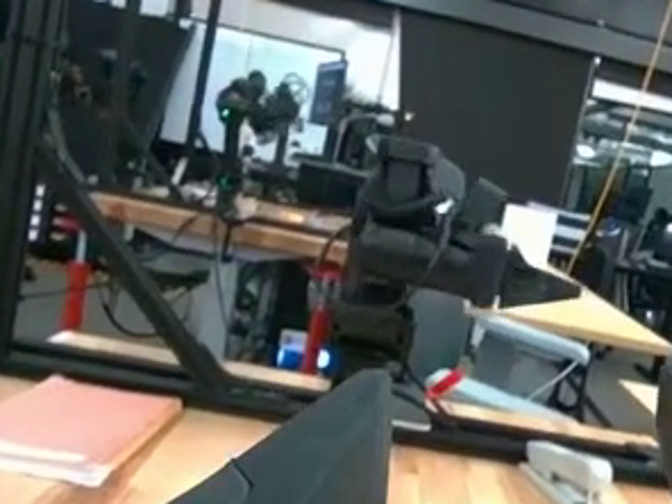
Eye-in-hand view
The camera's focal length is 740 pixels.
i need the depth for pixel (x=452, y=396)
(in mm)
~996 mm
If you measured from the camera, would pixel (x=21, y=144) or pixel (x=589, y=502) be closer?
Pixel (x=589, y=502)
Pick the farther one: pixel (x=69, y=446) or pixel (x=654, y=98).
Pixel (x=654, y=98)
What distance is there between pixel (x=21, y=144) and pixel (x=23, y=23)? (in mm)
~107 mm
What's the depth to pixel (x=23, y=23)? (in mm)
~725 mm
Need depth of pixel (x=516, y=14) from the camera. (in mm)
~4219 mm
